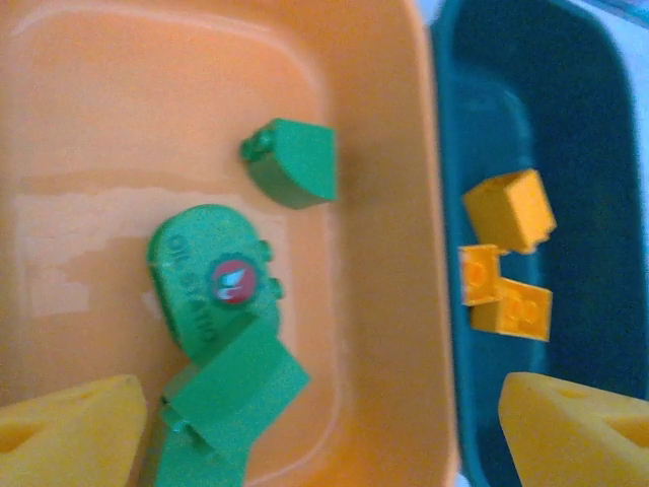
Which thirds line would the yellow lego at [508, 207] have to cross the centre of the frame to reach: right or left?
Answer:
Left.
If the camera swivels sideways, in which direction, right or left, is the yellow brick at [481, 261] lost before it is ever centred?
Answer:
Left.
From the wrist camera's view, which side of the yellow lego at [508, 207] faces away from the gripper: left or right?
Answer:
Right.
